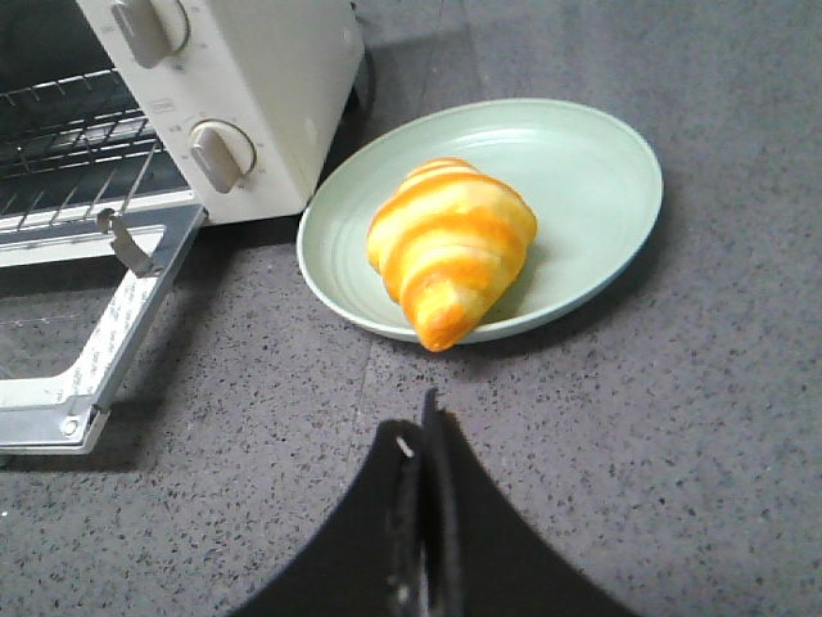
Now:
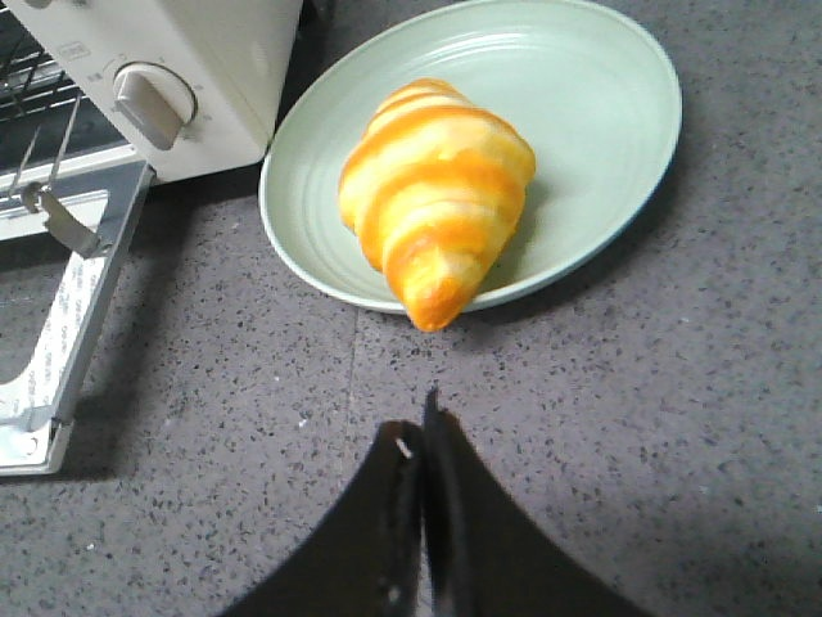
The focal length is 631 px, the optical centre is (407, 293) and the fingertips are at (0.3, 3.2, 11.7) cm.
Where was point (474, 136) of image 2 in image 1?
[487, 197]
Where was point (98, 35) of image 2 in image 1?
[186, 95]
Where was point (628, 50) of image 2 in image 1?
[622, 149]
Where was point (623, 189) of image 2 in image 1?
[611, 255]
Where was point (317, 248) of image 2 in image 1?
[343, 287]
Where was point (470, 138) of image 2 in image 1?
[484, 198]
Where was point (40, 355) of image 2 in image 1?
[87, 354]
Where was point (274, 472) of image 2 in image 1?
[283, 471]
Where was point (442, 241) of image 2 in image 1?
[453, 275]
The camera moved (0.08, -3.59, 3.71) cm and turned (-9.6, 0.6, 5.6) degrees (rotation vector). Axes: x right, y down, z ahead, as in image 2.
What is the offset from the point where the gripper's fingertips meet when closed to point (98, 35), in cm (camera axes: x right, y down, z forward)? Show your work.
Same point in image 1: (186, 95)
Lens distortion: small
Without the rotation = (186, 95) rotated by (9.6, -0.6, -5.6) degrees = (138, -4)
Shift in x = 138 - 98 = 40 px
Pixels from centre = 138 - 407 = -269 px
Depth = (focal length · move right - pixels from centre · move ahead) / shift = (631 · 0.08 - (-269) · 3.71) / 40 = (50.48 - (-997.99)) / 40 = 1048.47 / 40 = 26.2 cm
Right of the camera ≈ -12.7 cm
Down from the camera ≈ -10.6 cm
From the fingertips = (right, down, depth) - fingertips = (-12.7, -10.6, 26.2) - (0.3, 3.2, 11.7) = (-13.0, -13.8, 14.5) cm
Between the fingers? no
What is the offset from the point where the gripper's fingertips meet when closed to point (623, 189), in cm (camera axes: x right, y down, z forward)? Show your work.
Same point in image 1: (611, 255)
Lens distortion: small
Without the rotation = (611, 255) rotated by (9.6, -0.6, -5.6) degrees = (599, 127)
Shift in y = 127 - 189 = -62 px
Pixels from centre = 127 - 293 = -166 px
Depth = (focal length · move down - pixels from centre · move ahead) / shift = (631 · (-3.59) - (-166) · 3.71) / (-62) = (-2265.29 - (-615.86)) / (-62) = -1649.43 / (-62) = 26.6 cm
Right of the camera = (x - centre x) · depth / focal length = (623 - 407) · 26.6 / 631 = 9.1 cm
Down from the camera = (y - centre y) · depth / focal length = (189 - 293) · 26.6 / 631 = -4.4 cm
From the fingertips = (right, down, depth) - fingertips = (9.1, -4.4, 26.6) - (0.3, 3.2, 11.7) = (8.8, -7.6, 14.9) cm
Between the fingers? no
